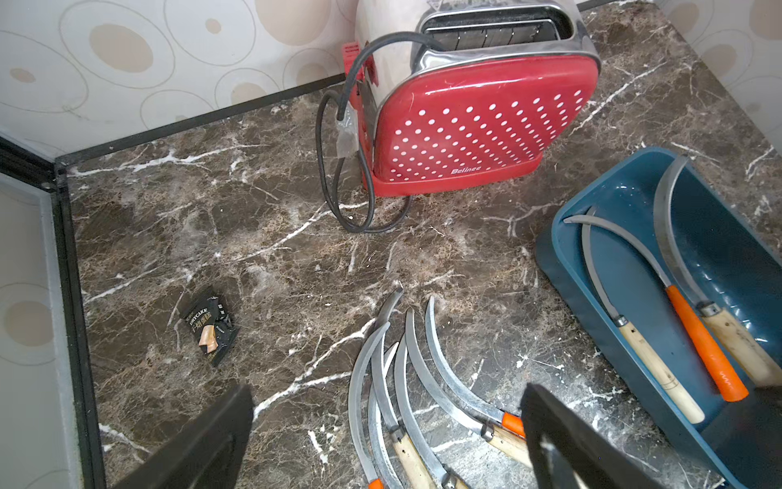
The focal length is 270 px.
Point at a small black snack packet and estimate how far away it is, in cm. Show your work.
Pixel: (207, 318)
Edges: (196, 298), (228, 350)
Apparent size = √((228 - 196)² + (350 - 298)²) = 61 px
True size ≈ 7.7 cm
Depth = focal length · true size / apparent size = 270 · 7.7 / 61 = 34.1 cm
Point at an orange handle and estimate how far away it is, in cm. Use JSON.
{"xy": [511, 421], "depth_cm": 34.1}
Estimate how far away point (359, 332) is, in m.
0.366
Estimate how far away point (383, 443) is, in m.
0.332
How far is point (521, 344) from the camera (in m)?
0.374
